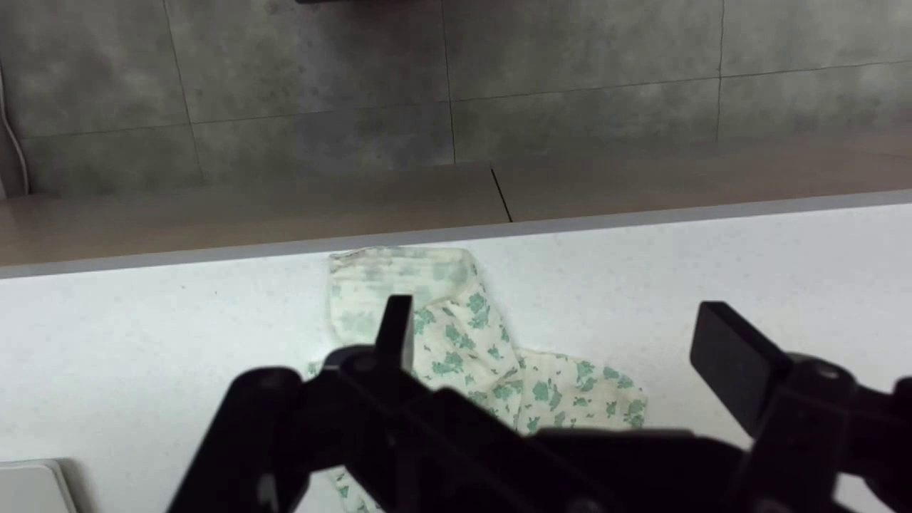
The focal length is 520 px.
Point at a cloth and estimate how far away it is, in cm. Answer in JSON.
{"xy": [539, 390], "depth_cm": 38.3}
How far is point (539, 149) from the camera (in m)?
1.20
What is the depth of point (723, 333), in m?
0.14
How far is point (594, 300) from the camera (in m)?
0.38
